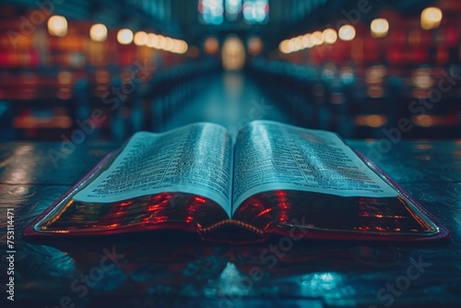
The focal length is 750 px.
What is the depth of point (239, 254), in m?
0.497
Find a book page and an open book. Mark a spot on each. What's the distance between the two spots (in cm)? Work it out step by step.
Book page: at (299, 163), depth ≈ 59.0 cm
Open book: at (239, 187), depth ≈ 55.0 cm
Difference across the image ≈ 5.0 cm
Depth difference = 59.0 - 55.0 = 4.0 cm
Total distance = √(difference across the image² + depth difference²) = √(5.0² + 4.0²) = 6.4 cm
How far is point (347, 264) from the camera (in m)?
0.483
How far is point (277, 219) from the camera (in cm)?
51.0
